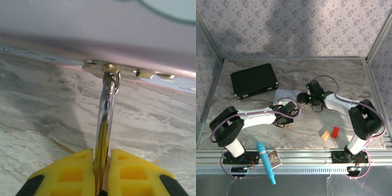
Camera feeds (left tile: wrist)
> Specify the displacement of the fingertips to the small hasp near (108, 68), resolved along the gripper's left-right, up-down and forward-back axes.
0.3 cm to the right, then 5.4 cm up, then 0.2 cm back
